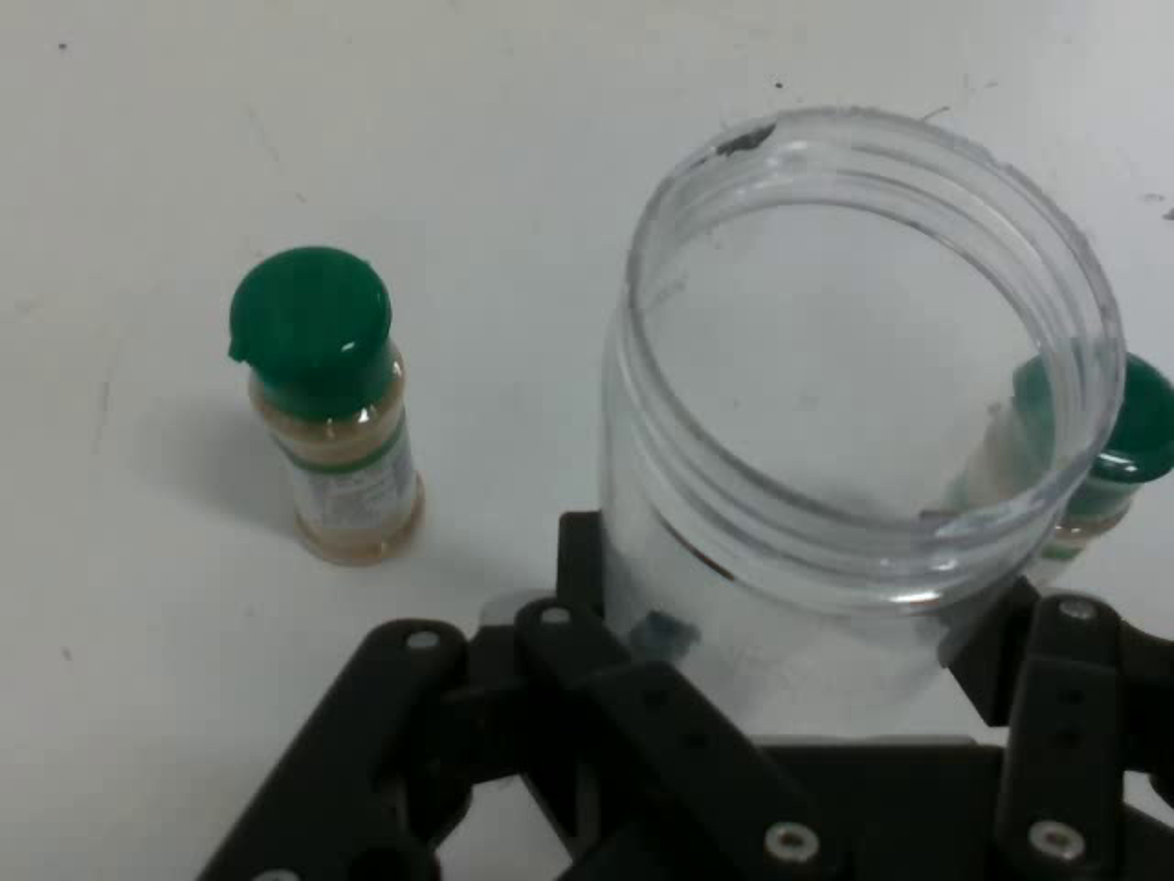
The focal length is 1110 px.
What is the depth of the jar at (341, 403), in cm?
26.8
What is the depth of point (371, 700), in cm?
12.6
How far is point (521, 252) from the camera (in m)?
0.400
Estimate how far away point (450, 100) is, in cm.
43.9
